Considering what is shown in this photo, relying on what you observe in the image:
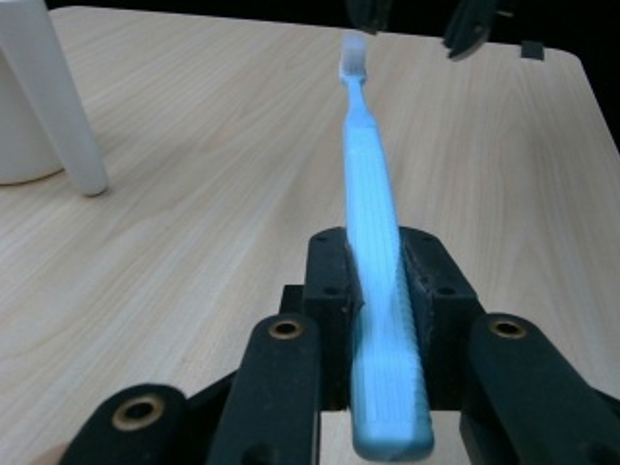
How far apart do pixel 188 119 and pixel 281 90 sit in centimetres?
7.9

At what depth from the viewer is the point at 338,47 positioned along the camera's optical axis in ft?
1.35

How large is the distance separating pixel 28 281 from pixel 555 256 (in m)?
0.24

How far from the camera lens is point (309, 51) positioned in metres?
0.41

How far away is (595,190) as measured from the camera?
231 millimetres

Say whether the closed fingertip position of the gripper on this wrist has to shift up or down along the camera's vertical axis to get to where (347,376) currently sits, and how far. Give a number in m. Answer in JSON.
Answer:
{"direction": "down", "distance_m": 0.019}

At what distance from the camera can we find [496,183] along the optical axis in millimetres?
239

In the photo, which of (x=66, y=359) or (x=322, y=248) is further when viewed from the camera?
(x=66, y=359)

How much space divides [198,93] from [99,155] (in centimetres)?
13.1

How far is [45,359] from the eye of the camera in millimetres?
163

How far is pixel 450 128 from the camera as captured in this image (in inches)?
11.34

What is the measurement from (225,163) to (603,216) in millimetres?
216

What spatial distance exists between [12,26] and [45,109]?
0.119ft

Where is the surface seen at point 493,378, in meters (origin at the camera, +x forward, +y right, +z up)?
(0.059, 0.027, -0.021)

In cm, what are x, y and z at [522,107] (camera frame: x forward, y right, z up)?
(31.1, 16.2, 9.6)

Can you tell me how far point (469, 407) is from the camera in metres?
0.07

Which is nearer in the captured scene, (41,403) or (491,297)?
(41,403)

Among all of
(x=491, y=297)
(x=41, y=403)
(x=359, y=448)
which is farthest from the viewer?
(x=491, y=297)

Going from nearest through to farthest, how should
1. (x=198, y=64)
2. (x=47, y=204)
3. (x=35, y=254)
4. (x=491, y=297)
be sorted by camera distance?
(x=491, y=297)
(x=35, y=254)
(x=47, y=204)
(x=198, y=64)

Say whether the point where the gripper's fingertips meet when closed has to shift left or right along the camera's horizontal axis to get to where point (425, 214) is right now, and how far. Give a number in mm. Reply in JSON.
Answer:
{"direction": "right", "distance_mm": 44}

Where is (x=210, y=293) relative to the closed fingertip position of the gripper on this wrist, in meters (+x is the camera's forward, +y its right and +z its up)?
(0.072, -0.060, -0.019)

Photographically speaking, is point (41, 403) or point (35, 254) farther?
point (35, 254)

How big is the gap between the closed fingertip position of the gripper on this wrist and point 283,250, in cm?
9.5

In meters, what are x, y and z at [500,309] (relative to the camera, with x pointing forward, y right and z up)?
(0.172, 0.080, -0.032)

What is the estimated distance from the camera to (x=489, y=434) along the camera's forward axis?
6.0 cm

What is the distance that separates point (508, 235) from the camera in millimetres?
206

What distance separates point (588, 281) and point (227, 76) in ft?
1.01
